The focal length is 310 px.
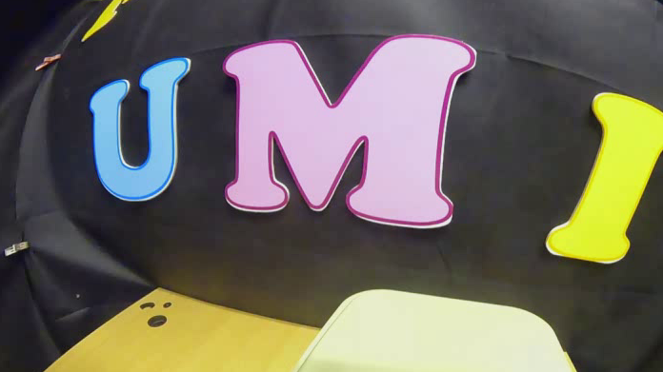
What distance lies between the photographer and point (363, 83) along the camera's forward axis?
0.375 m

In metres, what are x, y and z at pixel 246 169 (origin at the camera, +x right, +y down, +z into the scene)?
(-0.133, -0.033, 0.463)

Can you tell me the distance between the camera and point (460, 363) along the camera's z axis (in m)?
0.165

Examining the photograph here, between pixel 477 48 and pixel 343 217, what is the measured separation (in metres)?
0.324

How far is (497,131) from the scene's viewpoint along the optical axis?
34.1 centimetres

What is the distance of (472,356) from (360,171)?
295 millimetres

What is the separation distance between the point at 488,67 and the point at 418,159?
6.62 inches

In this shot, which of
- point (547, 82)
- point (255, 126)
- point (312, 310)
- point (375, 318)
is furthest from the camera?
point (312, 310)

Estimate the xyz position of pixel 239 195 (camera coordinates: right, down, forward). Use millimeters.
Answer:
(-150, 11, 484)

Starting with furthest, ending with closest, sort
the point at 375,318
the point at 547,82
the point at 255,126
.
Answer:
the point at 255,126 > the point at 547,82 > the point at 375,318

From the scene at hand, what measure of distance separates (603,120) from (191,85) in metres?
0.610

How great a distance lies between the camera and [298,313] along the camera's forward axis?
583 mm

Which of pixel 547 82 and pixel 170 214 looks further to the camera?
pixel 170 214

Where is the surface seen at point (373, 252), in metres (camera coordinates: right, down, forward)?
(0.064, 0.115, 0.449)

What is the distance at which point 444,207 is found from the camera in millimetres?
389

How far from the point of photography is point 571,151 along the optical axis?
1.020 feet

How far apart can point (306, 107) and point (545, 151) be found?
0.321m

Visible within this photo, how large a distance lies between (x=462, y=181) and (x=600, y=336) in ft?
1.568

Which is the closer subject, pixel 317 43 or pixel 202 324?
pixel 317 43

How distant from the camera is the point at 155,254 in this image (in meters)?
0.631

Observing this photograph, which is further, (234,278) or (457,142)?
(234,278)

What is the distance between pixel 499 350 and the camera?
173 mm

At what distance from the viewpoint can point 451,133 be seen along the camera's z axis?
0.360 m
